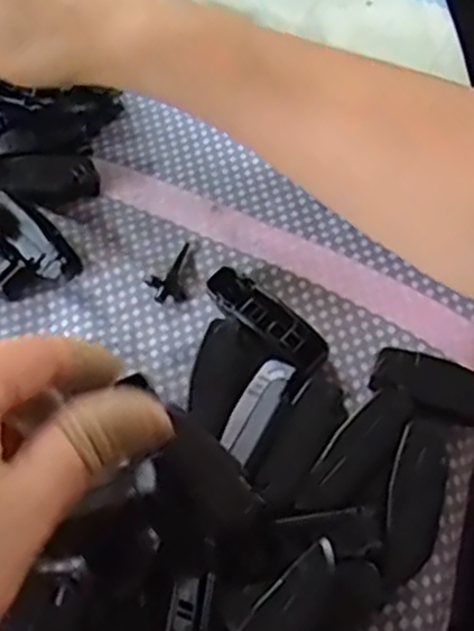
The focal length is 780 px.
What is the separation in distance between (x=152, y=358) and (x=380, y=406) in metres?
0.093

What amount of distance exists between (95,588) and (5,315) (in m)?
0.123

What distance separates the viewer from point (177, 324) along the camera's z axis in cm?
33.1

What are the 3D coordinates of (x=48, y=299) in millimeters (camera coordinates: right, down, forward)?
(-81, -7, 338)

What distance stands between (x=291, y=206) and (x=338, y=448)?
0.113 metres

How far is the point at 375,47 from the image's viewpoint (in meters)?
0.394

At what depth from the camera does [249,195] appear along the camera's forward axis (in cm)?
35.7

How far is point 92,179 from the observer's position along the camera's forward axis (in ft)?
1.145

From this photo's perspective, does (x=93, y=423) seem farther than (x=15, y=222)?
No

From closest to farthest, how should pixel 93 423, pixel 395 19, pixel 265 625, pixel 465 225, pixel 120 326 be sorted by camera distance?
pixel 93 423 < pixel 265 625 < pixel 465 225 < pixel 120 326 < pixel 395 19

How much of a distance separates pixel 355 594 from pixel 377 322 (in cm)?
10.3

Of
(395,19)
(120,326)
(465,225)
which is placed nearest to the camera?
(465,225)

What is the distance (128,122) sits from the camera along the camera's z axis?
1.250 feet

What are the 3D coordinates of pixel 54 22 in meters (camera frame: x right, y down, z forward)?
(-0.075, -0.119, 0.306)

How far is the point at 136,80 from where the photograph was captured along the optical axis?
31.4cm

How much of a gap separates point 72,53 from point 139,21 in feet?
0.102

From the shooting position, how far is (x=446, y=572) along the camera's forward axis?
11.31 inches

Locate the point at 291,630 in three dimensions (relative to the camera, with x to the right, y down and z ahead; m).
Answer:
(0.017, 0.099, 0.270)

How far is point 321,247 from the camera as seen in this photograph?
34.2 cm

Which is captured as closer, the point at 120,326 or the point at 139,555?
the point at 139,555

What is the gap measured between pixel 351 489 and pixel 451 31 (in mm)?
247

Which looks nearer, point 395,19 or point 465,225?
point 465,225

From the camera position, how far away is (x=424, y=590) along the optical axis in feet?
0.935
